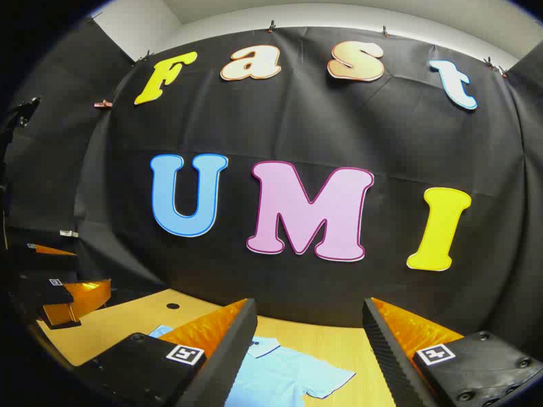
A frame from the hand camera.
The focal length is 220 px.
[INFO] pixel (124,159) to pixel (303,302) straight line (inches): 36
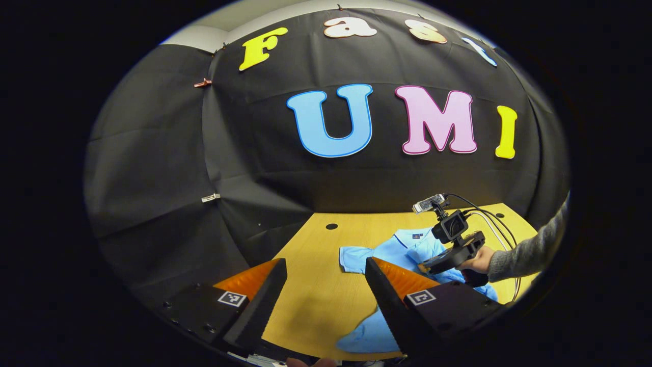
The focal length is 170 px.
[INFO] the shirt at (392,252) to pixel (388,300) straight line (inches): 18
